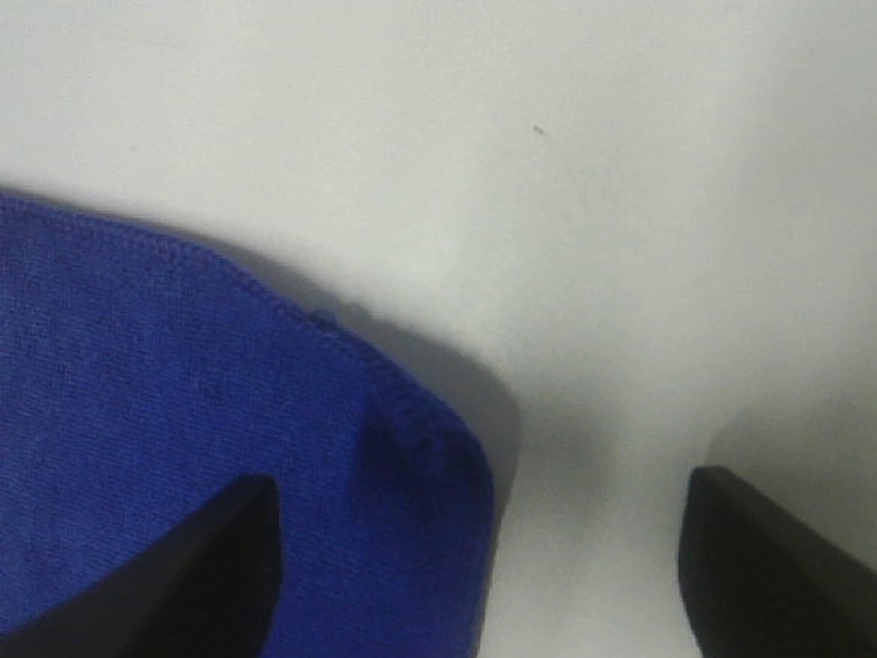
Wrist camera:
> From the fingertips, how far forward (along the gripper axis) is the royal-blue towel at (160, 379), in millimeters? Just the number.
30
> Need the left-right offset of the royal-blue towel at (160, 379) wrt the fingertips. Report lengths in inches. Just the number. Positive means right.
-2.4
